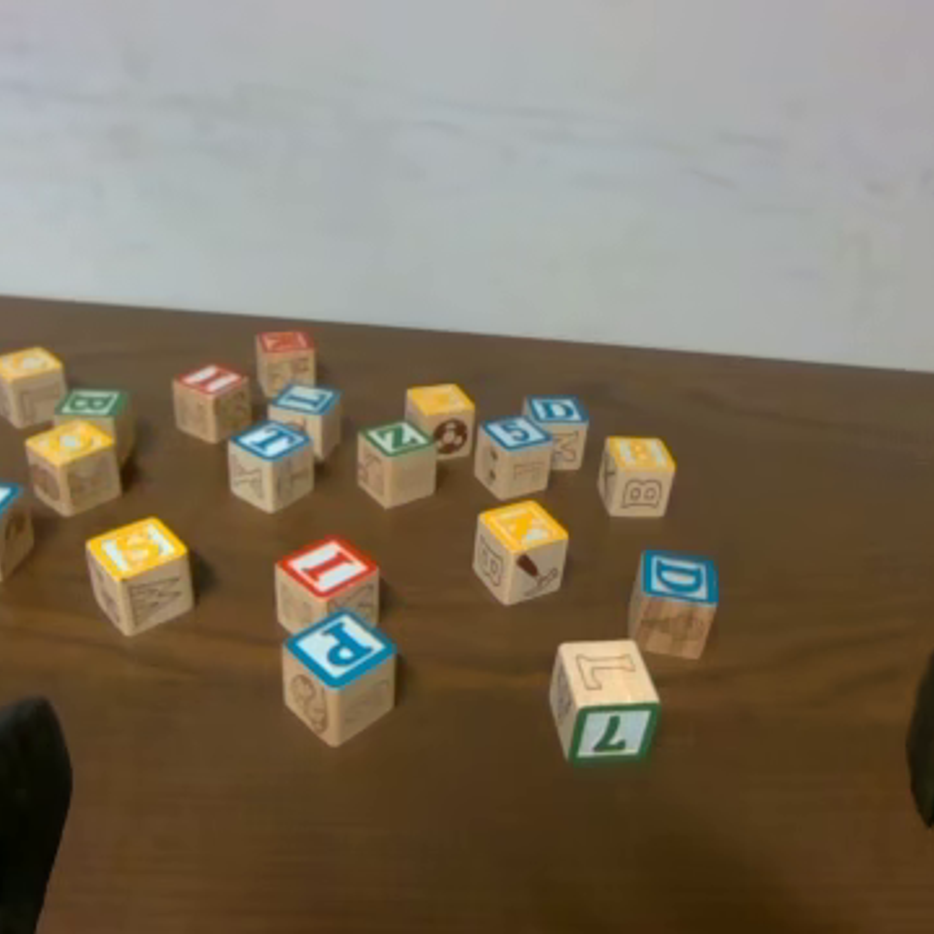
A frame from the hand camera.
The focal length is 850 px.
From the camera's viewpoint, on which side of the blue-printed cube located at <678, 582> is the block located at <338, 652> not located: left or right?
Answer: right
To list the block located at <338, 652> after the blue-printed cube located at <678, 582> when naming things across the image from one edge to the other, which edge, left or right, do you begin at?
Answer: right
